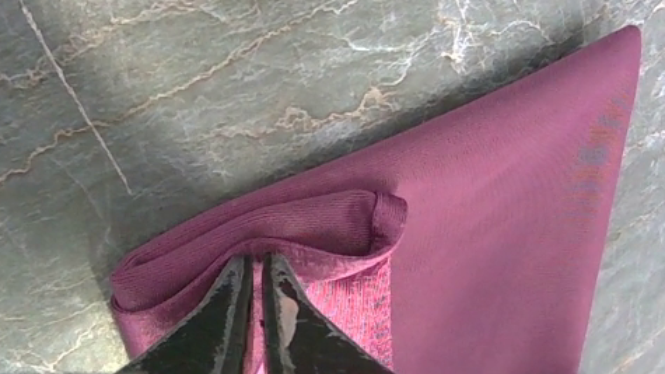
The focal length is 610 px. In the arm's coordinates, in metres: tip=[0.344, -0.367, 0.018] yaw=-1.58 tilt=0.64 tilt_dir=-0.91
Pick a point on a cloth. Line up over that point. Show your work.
Cloth: at (437, 233)
Spot straight below the gripper: (242, 252)
Offset right in the image ≈ 0.066 m
Offset up in the image ≈ -0.013 m (measured in the arm's xy plane; from this camera angle, the point appears above the landing spot)
Image right, in the arm's axes = (cos(yaw), sin(yaw)) = (cos(-1.58), sin(-1.58)) = (-0.009, -1.000)
Image up, in the arm's axes = (-sin(yaw), cos(yaw)) = (1.000, -0.009)
Move = offset right × image right + offset up × image up = 0.066 × (-0.009, -1.000) + (-0.013) × (1.000, -0.009) = (-0.014, -0.066) m
Target = tip + move = (0.344, -0.367) + (-0.014, -0.066) = (0.330, -0.433) m
Distance to move = √((-0.014)² + (-0.066)²) = 0.067 m
Already lined up (within 0.02 m)? 0.067 ≥ 0.02, so no
